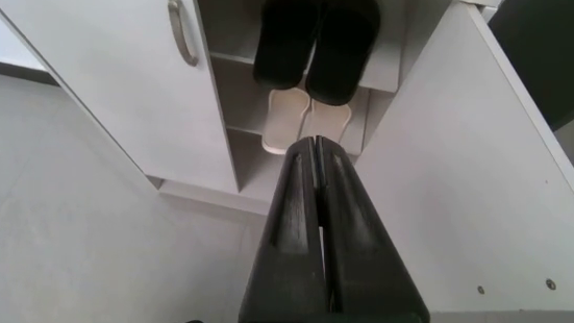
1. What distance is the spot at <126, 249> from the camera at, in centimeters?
106 cm
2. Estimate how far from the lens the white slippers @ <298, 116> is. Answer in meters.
0.73 m
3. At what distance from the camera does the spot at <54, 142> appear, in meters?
1.12 m
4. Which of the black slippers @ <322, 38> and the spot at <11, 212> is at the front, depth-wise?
the black slippers @ <322, 38>
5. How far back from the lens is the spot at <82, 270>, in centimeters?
103 cm
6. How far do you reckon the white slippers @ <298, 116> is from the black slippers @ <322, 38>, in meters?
0.22 m
